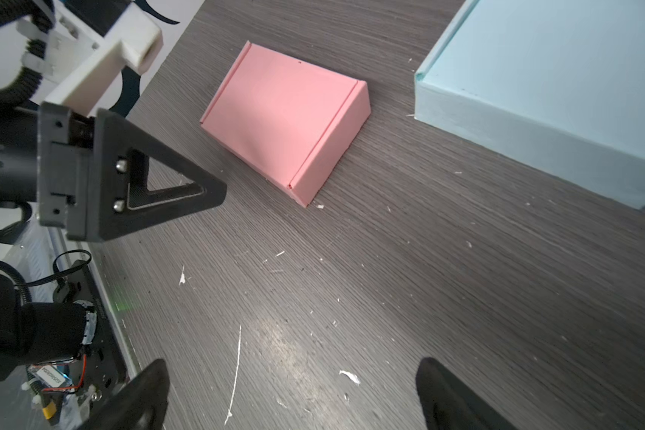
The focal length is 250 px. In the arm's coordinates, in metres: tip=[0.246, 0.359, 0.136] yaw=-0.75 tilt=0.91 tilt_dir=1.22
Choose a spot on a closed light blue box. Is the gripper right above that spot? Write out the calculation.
Closed light blue box: at (557, 95)
Going straight down, the gripper lands at: (362, 346)
Error right in the image ≈ 0.136 m
Error up in the image ≈ 0.132 m
Image right, in the arm's axes = (cos(yaw), sin(yaw)) = (cos(-0.75), sin(-0.75)) = (0.732, -0.682)
Image up, in the arm's axes = (-sin(yaw), cos(yaw)) = (0.682, 0.732)
Move = error right × image right + error up × image up = 0.136 × (0.732, -0.682) + 0.132 × (0.682, 0.732) = (0.190, 0.004) m
Target = tip + move = (0.246, 0.359) + (0.190, 0.004) = (0.436, 0.363) m
Distance to move = √(0.190² + 0.004²) = 0.190 m
Lined up (within 0.02 m)? 0.190 ≥ 0.02, so no
